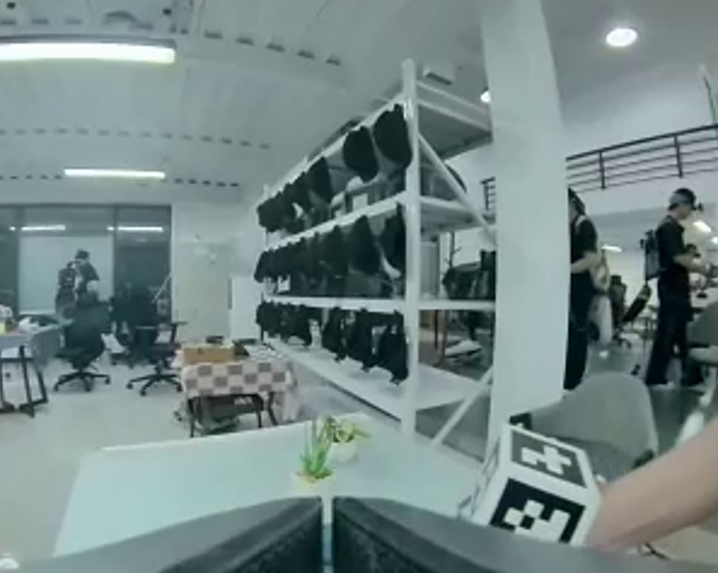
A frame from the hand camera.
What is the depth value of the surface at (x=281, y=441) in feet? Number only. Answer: 2.3
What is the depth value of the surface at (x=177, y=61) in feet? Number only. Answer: 7.3
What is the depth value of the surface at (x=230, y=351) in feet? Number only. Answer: 6.7
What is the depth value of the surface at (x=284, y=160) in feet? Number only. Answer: 15.8
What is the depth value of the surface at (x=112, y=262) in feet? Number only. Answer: 14.7
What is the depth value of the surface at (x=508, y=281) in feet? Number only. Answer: 5.1
